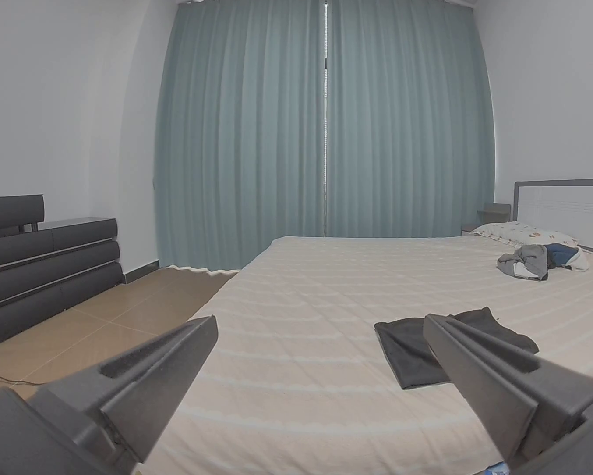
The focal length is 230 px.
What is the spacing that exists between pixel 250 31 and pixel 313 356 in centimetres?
250.9

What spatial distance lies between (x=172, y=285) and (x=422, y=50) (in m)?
3.089

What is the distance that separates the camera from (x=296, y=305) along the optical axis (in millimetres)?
647

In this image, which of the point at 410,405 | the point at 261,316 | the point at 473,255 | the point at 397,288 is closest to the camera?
the point at 410,405

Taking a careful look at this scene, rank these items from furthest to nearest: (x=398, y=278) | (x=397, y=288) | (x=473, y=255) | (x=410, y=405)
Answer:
(x=473, y=255)
(x=398, y=278)
(x=397, y=288)
(x=410, y=405)

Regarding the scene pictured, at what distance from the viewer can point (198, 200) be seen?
1.999 m

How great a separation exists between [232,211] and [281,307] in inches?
59.47

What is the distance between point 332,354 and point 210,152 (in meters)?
1.956

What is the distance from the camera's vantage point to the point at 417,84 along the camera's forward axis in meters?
1.586

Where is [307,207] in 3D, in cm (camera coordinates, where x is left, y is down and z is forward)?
(-8.9, -25.3, 190.5)

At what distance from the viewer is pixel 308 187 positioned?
1872 millimetres

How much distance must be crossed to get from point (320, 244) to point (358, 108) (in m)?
1.216

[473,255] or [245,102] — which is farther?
[245,102]

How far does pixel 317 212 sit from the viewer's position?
6.252ft

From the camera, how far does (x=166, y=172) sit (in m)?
1.978

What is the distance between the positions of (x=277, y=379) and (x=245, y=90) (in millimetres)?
2108

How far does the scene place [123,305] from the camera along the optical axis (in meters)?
1.358

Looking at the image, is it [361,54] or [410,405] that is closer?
[410,405]

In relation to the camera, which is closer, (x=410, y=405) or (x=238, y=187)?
(x=410, y=405)

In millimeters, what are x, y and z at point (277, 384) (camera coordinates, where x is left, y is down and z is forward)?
(36, 251, 357)

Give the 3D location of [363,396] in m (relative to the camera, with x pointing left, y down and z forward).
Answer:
(-0.101, 0.258, 0.320)

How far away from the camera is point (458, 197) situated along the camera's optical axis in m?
1.766

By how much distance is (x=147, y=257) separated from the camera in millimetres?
1999
